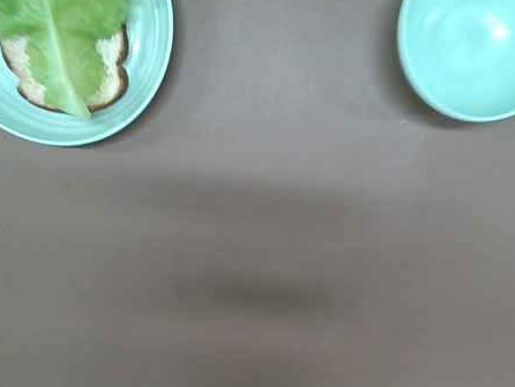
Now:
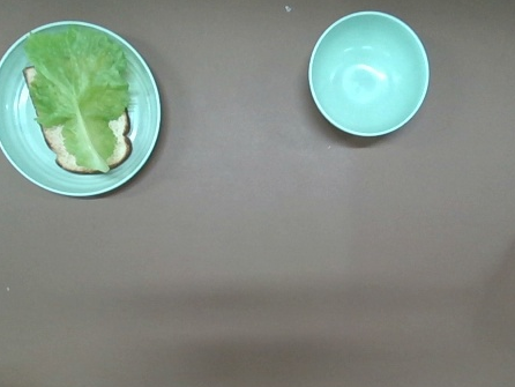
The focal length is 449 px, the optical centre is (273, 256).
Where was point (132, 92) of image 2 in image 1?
[134, 0]
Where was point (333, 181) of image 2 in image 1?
[398, 170]
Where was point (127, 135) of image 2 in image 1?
[122, 65]
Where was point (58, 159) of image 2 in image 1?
[21, 87]
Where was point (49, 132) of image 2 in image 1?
[8, 43]
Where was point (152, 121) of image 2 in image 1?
[161, 49]
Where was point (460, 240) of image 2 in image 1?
out of view
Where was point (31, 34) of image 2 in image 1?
out of view
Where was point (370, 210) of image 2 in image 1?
[439, 216]
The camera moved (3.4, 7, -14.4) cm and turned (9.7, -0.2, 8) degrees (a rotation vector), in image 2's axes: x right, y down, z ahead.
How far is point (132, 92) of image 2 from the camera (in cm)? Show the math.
Same point in image 1: (134, 0)
Lens distortion: small
Corrected for the turn = (134, 0) rotated by (-9.7, 0.2, -8) degrees = (119, 112)
Parallax in y = 112 - 92 = 20 px
Pixels from centre = 112 - 256 = -144 px
Depth = (focal length * move down - pixels from centre * move ahead) / parallax = (449 * 7 - (-144) * (-14.4)) / 20 = (3143 - 2073.6) / 20 = 1069.4 / 20 = 53.5 cm
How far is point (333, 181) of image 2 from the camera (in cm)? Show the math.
Same point in image 1: (398, 170)
Lens distortion: small
Corrected for the turn = (398, 170) rotated by (-9.7, 0.2, -8) degrees = (389, 231)
Parallax in x = 389 - 333 = 56 px
Pixels from centre = 389 - 273 = 116 px
Depth = (focal length * move right - pixels from centre * move ahead) / parallax = (449 * 3.4 - 116 * (-14.4)) / 56 = (1526.6 - (-1670.4)) / 56 = 3197 / 56 = 57.1 cm
